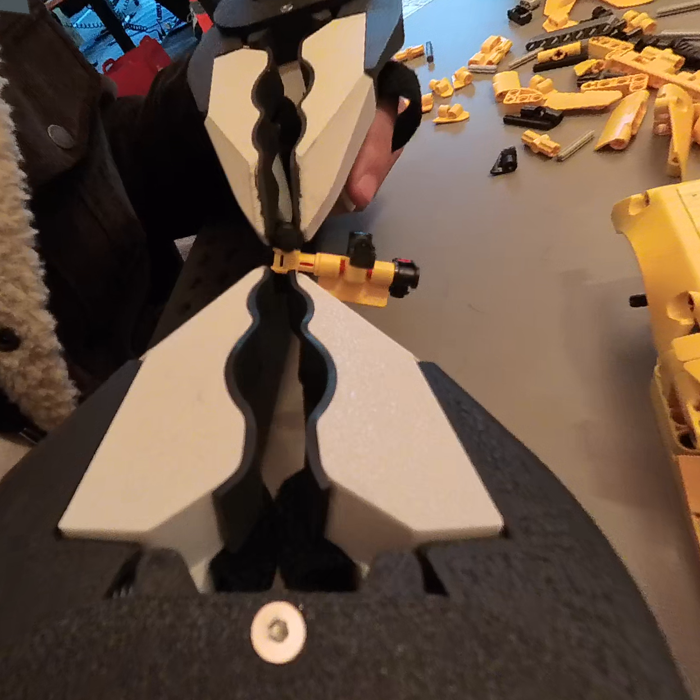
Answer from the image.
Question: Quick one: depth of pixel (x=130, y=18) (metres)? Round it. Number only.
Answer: 3.69

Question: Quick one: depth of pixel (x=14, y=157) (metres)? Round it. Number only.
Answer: 0.15

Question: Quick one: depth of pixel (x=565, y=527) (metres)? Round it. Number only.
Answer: 0.07

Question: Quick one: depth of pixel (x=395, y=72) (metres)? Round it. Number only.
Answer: 0.18

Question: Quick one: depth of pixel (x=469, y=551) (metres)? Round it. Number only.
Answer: 0.07

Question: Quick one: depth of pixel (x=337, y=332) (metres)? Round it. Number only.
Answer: 0.10

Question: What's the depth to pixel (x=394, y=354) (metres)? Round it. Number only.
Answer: 0.10

